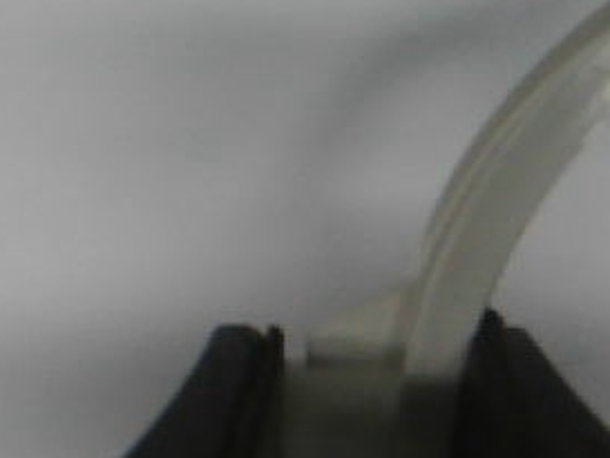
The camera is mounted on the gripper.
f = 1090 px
Q1. What's the length of the vector from the surface at 32,284 to the surface at 175,61?
A1. 5.2 centimeters

Q2. What's the length of the vector from the surface at 394,311 to the surface at 298,92?
A2. 10.3 centimeters

Q3. What's the length of the vector from the surface at 173,159 to the surface at 74,374?
A3. 4.6 centimeters

